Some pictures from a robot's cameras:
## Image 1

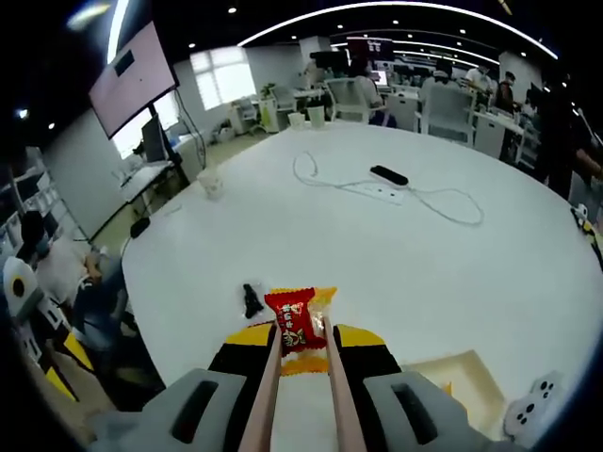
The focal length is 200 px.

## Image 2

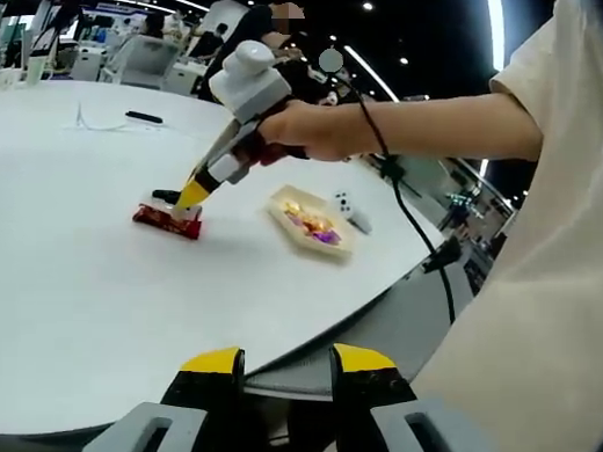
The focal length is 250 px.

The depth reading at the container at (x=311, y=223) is 49.9 centimetres.
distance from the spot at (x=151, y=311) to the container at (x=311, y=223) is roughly 35.3 centimetres
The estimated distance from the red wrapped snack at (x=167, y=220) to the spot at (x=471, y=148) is 38.0 centimetres.
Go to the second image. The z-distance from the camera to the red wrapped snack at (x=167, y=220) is 29.5 centimetres.
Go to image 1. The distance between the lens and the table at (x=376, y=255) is 33.1 centimetres.
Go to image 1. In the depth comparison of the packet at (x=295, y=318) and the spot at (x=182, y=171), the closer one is the packet at (x=295, y=318).
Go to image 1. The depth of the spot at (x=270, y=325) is 9.8 centimetres.
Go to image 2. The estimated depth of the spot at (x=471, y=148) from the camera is 20.9 centimetres.
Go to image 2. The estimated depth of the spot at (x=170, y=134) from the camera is 55.4 centimetres.
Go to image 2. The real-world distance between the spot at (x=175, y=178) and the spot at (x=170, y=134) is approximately 24.0 centimetres.
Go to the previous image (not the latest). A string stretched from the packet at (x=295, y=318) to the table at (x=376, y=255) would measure 25.9 centimetres.
